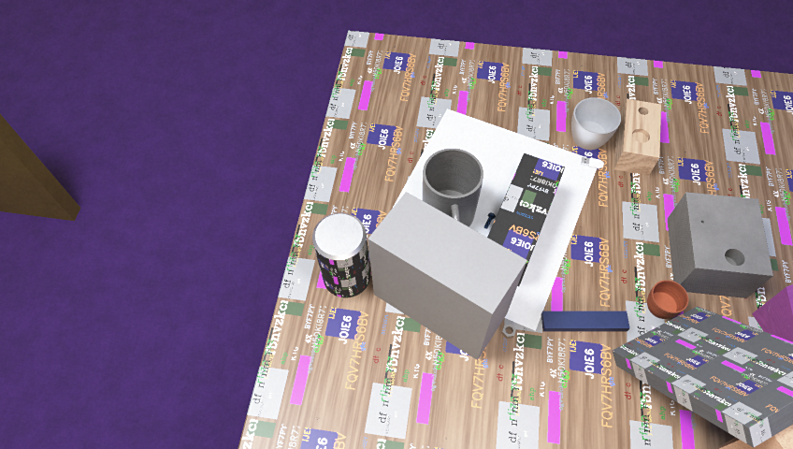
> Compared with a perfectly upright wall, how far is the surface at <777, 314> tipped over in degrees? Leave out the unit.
0
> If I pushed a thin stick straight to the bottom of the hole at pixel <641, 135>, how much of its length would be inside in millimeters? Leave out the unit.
8
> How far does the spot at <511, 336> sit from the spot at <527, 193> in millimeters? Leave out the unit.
192
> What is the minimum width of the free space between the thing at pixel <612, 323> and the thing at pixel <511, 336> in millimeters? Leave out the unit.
36
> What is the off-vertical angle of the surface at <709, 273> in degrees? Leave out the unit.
2
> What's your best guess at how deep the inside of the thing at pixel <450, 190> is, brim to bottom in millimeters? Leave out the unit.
95
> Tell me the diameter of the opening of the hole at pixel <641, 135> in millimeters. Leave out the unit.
26
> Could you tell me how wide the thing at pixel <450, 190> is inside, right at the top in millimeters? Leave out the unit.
73
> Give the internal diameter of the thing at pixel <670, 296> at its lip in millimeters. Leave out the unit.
43
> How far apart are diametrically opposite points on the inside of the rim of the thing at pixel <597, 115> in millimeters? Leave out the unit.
65
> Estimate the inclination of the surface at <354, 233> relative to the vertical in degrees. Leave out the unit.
90
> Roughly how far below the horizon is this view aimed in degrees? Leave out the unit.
60
